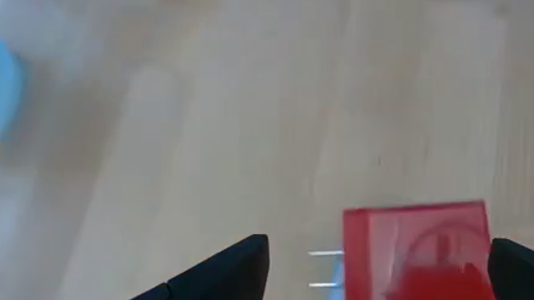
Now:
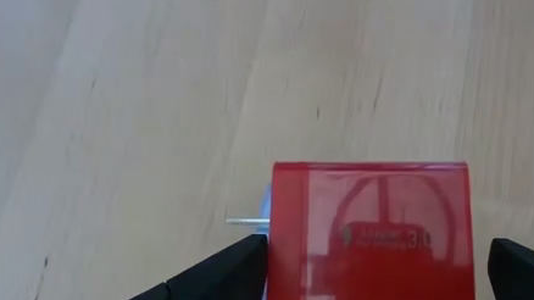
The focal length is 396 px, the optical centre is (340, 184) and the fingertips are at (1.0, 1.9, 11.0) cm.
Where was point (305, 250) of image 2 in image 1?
[370, 271]
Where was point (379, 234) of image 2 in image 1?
[424, 257]
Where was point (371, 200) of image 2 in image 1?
[415, 232]
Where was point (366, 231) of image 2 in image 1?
[414, 255]
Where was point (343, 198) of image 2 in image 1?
[395, 232]
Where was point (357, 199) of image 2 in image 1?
[406, 232]
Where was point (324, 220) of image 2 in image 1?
[382, 249]
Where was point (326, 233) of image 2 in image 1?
[384, 258]
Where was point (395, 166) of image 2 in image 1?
[430, 206]
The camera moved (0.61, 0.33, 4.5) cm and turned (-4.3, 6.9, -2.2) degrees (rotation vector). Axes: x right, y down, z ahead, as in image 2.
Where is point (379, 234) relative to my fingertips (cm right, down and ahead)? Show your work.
In image 1: (424, 257)
Lens distortion: small
With the camera's turn undone = (424, 257) rotated by (4.3, -6.9, 2.2) degrees = (372, 228)
Disparity in x = 372 - 379 = -7 px, too small to triangulate
Depth by eye: about 10.5 cm
Right of the camera = (x - centre x) * depth / focal length = (379 - 340) * 10.5 / 396 = 1.0 cm
Down from the camera = (y - centre y) * depth / focal length = (234 - 184) * 10.5 / 396 = 1.3 cm
Offset = (right, down, depth) - fingertips = (1.0, 1.3, 10.5) - (1.0, 1.9, 11.0) = (0.0, -0.6, -0.5) cm
Between the fingers? yes
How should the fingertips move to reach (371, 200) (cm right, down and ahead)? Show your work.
In image 1: (415, 232)
Lens distortion: small
With the camera's turn undone = (415, 232) rotated by (4.3, -6.9, 2.2) degrees = (365, 203)
Disparity in x = 365 - 371 = -6 px, too small to triangulate
Depth by eye: about 10.7 cm
Right of the camera = (x - centre x) * depth / focal length = (371 - 340) * 10.7 / 396 = 0.8 cm
Down from the camera = (y - centre y) * depth / focal length = (200 - 184) * 10.7 / 396 = 0.4 cm
Offset = (right, down, depth) - fingertips = (0.8, 0.4, 10.7) - (1.0, 1.9, 11.0) = (-0.2, -1.5, -0.3) cm
Between the fingers? maybe
